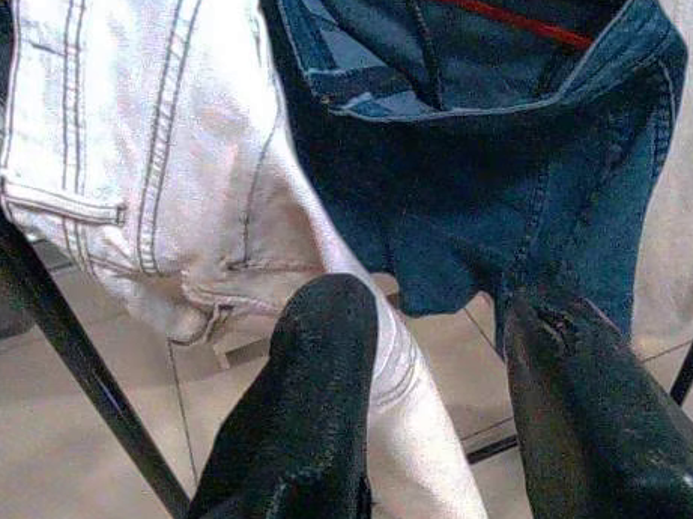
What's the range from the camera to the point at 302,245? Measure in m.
~0.27m
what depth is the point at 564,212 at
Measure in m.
~0.35m
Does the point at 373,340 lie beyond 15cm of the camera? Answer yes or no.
No
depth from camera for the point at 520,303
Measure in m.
~0.09m
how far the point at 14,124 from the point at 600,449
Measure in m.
~0.26m
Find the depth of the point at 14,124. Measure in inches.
~10in
